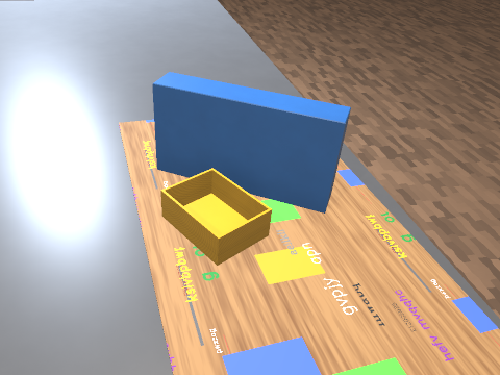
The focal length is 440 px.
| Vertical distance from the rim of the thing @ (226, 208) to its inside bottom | 3 cm |
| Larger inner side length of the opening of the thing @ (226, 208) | 9 cm |
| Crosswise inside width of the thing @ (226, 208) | 6 cm |
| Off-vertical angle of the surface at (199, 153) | 0 deg |
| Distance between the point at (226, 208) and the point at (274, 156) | 8 cm |
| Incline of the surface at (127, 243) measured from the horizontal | 0 deg |
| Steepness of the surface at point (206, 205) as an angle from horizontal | 0 deg |
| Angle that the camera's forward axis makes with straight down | 54 deg |
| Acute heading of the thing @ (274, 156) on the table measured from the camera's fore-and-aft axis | 75 deg |
